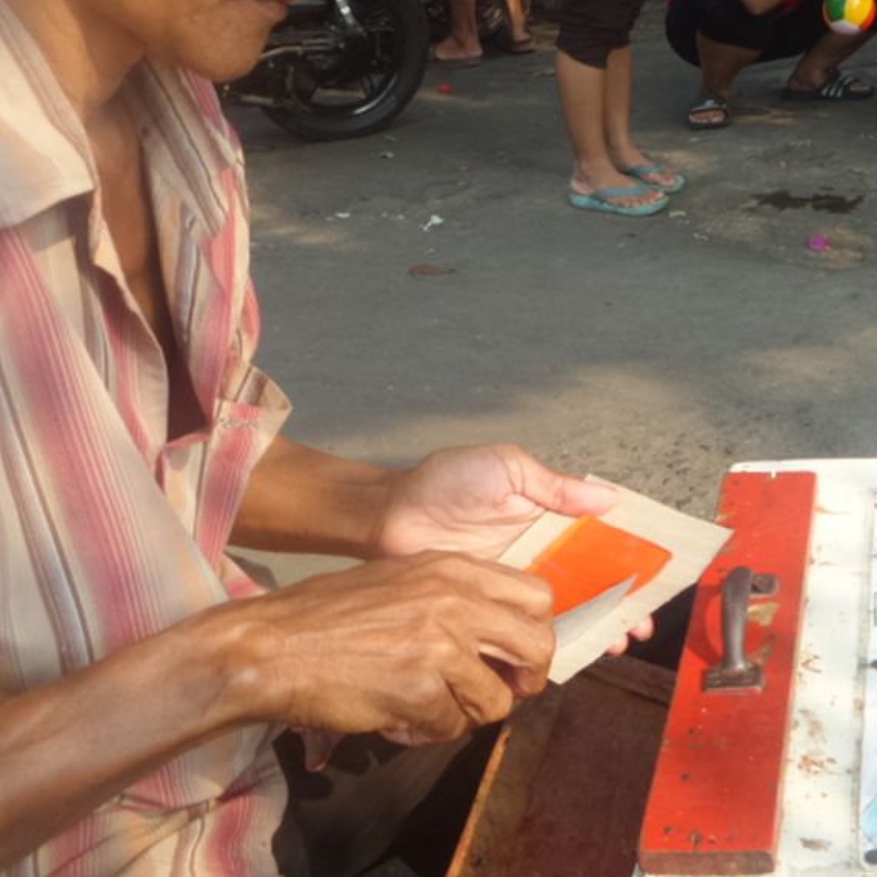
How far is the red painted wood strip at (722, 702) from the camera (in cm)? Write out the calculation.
Edges: (749, 468), (701, 876)
True span ~ 29.4 cm
Span in the image = sqrt((749 - 701)**2 + (876 - 468)**2) = 411 px
Focal length ~ 1690 px
Distance = focal length * true span / span in the image = 1690 * 29.4 / 411 = 120.9 cm
